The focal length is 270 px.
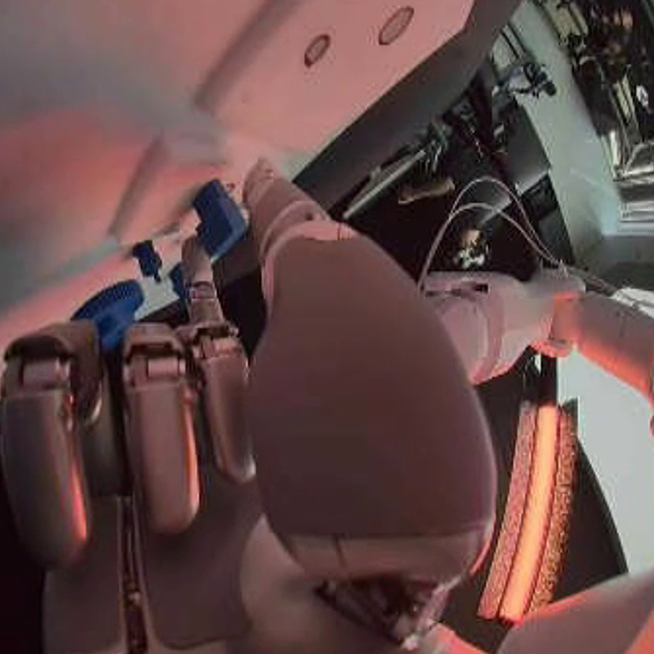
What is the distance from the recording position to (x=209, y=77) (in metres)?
0.06

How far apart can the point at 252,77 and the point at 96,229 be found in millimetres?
81

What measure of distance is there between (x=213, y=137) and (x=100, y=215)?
2.14 inches

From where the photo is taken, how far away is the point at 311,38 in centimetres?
7.2

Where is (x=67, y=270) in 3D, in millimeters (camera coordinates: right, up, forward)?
(-116, 19, 79)

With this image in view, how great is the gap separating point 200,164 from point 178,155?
0.057 feet

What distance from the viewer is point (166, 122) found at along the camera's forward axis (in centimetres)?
6.6

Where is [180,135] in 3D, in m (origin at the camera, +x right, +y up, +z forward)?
(-0.051, 0.056, 0.075)

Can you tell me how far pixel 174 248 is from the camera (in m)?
0.16

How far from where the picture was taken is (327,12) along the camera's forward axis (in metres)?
0.06

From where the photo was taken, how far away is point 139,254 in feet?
0.40

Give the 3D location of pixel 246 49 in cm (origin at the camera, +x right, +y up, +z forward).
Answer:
(-2.2, 7.0, 6.2)

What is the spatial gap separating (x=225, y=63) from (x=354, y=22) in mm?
55

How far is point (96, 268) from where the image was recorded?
0.330 feet

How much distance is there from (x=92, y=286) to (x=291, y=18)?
0.15 metres

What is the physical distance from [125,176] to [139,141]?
0.01 meters

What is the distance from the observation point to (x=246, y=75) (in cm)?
6.8

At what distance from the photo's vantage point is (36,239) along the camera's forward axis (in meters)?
0.05
